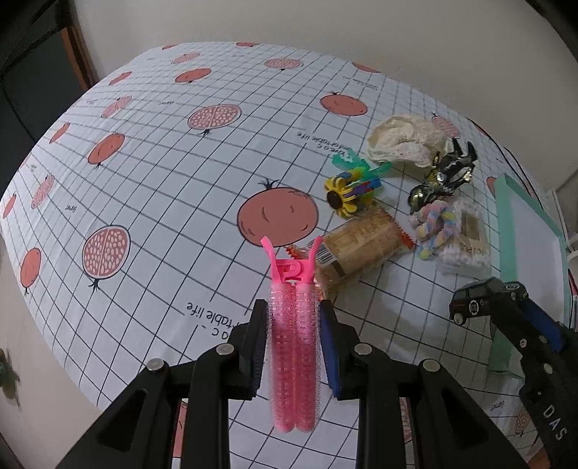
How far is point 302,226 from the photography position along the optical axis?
0.203 m

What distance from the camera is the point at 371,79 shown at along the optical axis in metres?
0.354

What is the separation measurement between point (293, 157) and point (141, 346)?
0.237 metres

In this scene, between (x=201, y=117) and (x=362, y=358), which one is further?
(x=201, y=117)

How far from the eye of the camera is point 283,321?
10.5 cm

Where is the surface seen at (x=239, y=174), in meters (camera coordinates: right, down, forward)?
(-0.051, -0.062, 0.225)

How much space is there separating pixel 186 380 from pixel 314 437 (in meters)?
0.135

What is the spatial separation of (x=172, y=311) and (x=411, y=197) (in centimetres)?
24.5

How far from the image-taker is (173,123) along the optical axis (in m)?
0.264

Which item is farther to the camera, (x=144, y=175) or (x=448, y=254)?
(x=144, y=175)

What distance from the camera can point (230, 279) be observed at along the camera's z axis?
0.178m

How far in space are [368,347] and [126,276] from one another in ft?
0.674

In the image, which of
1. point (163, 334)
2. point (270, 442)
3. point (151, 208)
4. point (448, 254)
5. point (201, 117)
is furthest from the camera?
point (201, 117)

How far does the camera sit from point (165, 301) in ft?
0.544

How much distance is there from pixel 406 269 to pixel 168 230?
0.223 metres

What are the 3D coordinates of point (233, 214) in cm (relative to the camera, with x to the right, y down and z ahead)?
(-5.0, -1.8, 20.4)

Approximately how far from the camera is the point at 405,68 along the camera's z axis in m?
0.362

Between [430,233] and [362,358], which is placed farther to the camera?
[430,233]

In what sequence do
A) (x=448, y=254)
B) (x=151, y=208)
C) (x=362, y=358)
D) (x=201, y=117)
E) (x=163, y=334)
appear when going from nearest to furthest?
1. (x=362, y=358)
2. (x=163, y=334)
3. (x=448, y=254)
4. (x=151, y=208)
5. (x=201, y=117)

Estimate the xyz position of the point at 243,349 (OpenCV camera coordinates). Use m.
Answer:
(-0.016, 0.041, 0.074)

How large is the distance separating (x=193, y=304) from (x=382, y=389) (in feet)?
0.510

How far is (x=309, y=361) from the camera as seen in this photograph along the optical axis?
0.329 feet

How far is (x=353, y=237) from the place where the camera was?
172 mm
